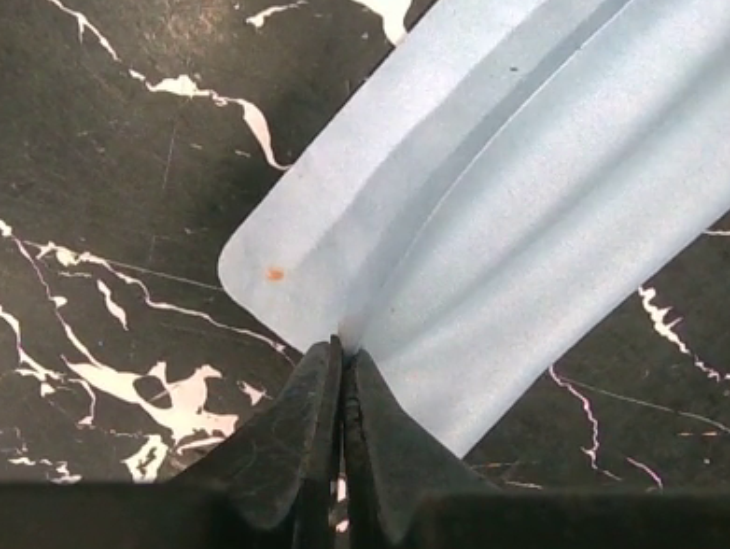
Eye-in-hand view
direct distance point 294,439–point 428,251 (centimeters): 6.8
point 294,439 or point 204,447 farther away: point 204,447
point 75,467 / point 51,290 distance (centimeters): 4.5
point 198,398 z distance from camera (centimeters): 16.7
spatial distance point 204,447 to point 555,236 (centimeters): 9.4
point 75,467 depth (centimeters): 17.2
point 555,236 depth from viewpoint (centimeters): 15.5
